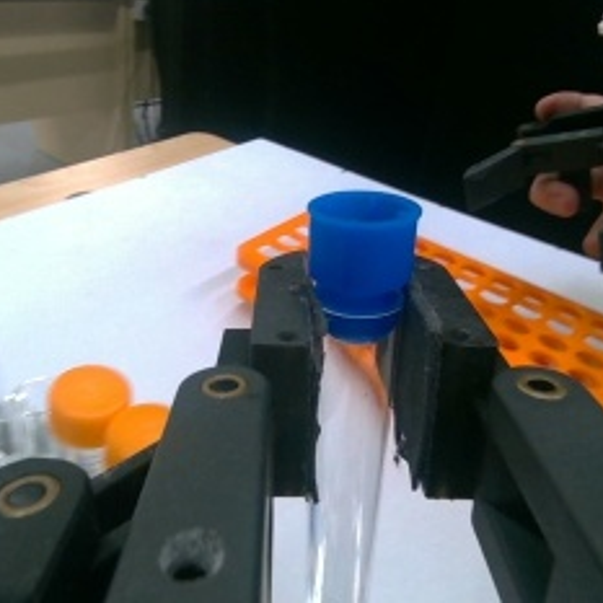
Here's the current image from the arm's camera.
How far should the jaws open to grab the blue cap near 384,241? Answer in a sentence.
A grasp on the blue cap near 384,241 requires a jaw opening of about 17 mm.
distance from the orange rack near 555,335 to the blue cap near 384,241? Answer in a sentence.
The 3D distance between the orange rack near 555,335 and the blue cap near 384,241 comes to 292 mm.
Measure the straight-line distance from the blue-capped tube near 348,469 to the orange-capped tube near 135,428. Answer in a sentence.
The estimated distance from the orange-capped tube near 135,428 to the blue-capped tube near 348,469 is 61 mm.
